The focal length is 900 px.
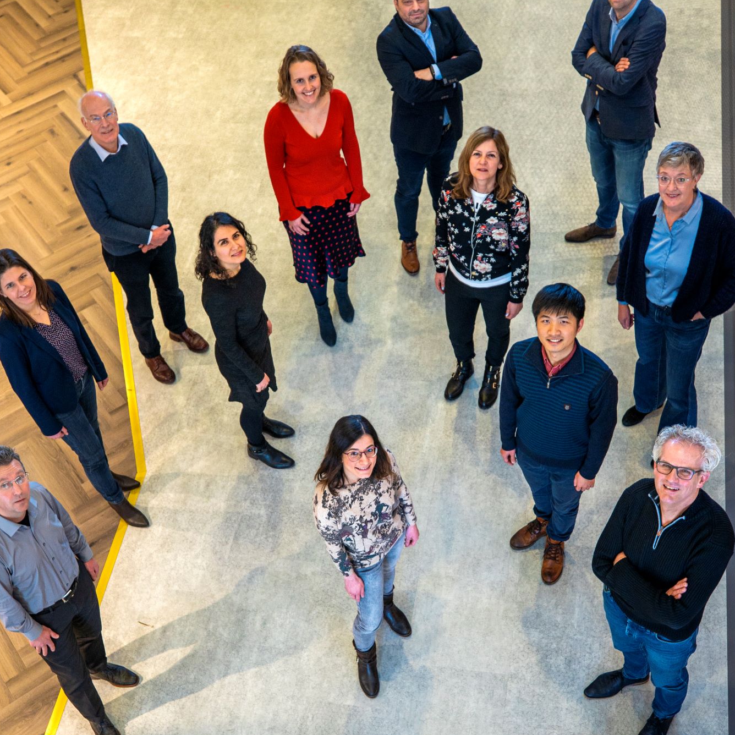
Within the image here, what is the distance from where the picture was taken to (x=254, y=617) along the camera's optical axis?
443 cm

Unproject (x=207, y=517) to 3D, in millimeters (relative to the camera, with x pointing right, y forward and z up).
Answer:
(-852, 4806, -801)

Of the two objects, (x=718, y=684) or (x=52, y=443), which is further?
(x=52, y=443)

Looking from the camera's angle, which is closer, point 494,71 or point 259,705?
point 259,705

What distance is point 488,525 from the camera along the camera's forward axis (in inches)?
182

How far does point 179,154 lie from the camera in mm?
6487

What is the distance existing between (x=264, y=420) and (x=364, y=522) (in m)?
1.62

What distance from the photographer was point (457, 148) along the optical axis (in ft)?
20.8

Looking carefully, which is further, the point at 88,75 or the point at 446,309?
the point at 88,75

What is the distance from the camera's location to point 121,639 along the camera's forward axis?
443 centimetres

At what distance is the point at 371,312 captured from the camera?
18.2 ft

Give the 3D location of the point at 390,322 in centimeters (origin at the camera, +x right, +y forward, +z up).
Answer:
(14, 549, 27)

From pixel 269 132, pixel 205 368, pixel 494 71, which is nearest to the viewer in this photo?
pixel 269 132

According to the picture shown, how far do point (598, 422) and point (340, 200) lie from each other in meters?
2.01

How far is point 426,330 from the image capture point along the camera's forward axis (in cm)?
543

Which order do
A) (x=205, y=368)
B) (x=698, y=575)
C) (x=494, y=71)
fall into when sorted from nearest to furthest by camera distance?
(x=698, y=575) < (x=205, y=368) < (x=494, y=71)

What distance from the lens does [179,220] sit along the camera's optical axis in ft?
20.0

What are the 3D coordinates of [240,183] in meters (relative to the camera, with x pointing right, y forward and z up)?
(-0.89, 6.26, 1.28)

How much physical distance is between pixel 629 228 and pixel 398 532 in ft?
5.84

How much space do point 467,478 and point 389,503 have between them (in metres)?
1.35

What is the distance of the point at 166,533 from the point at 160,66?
4.03 meters

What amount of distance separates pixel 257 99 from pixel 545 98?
2.13m

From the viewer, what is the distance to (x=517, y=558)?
4.49m
